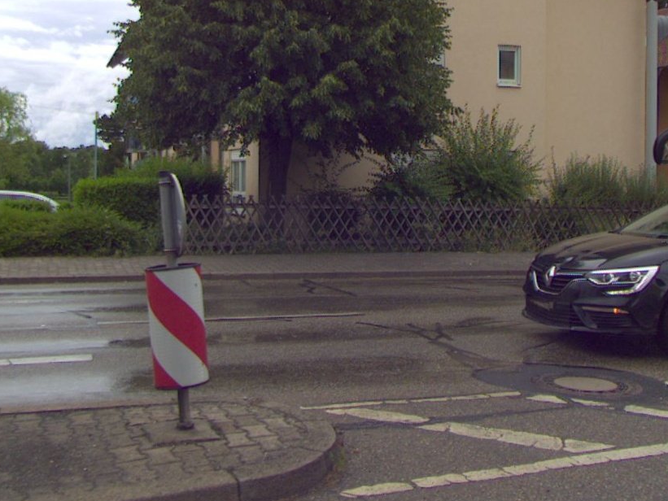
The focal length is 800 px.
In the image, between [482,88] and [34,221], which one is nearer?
[34,221]

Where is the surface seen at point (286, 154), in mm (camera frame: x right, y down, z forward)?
(-1191, -2299, 19731)

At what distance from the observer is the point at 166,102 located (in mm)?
14578

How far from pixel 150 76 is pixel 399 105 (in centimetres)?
451

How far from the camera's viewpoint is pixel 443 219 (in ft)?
60.7

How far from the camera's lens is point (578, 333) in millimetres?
7924

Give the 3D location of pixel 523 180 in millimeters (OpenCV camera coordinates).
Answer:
(4312, -1561, 18514)

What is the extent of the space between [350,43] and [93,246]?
5.64m

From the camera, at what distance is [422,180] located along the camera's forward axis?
648 inches

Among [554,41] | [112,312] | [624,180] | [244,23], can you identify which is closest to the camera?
[244,23]

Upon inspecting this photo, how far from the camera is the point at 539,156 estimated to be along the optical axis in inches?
902

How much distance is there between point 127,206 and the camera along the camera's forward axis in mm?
15388

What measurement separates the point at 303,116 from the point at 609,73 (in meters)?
13.4

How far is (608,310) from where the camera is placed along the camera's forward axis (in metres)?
7.56

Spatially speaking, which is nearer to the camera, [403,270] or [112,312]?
[403,270]

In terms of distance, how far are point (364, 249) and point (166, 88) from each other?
4.59 meters

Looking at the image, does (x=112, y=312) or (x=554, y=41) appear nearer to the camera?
(x=112, y=312)

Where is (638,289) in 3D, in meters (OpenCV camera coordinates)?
(2.66, 0.31, 7.26)

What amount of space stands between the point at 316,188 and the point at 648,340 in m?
11.5

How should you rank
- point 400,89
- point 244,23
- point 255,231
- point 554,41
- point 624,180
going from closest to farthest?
1. point 244,23
2. point 400,89
3. point 255,231
4. point 624,180
5. point 554,41

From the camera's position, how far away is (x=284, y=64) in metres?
13.8

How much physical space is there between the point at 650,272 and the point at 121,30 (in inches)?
487

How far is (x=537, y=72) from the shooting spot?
2209cm
